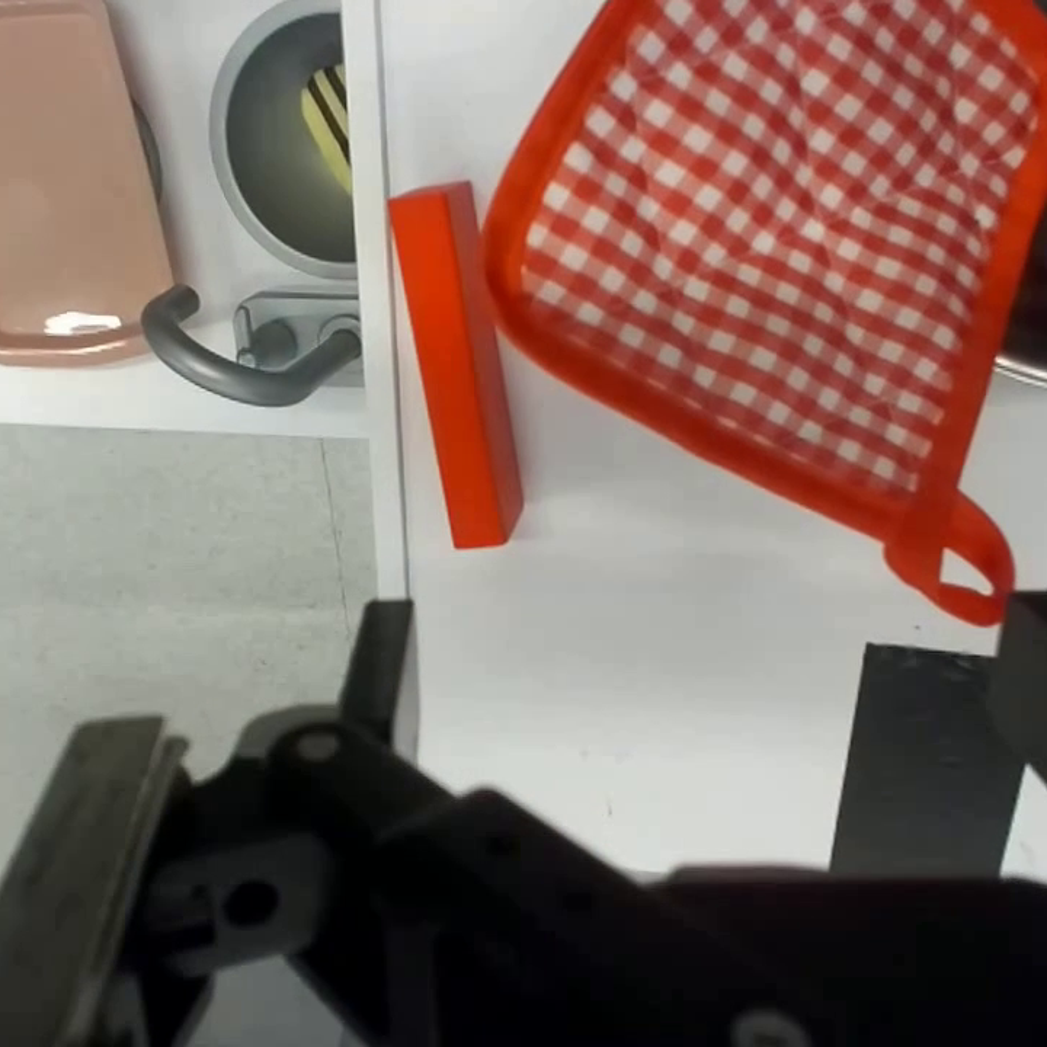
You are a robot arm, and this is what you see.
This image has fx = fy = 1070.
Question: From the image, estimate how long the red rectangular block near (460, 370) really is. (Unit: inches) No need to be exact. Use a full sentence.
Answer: The actual length of the red rectangular block near (460, 370) is close to 4 in.

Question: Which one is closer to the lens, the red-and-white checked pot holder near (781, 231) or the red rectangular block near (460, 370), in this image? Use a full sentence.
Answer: Between the red-and-white checked pot holder near (781, 231) and the red rectangular block near (460, 370), the one that comes first in depth is the red-and-white checked pot holder.

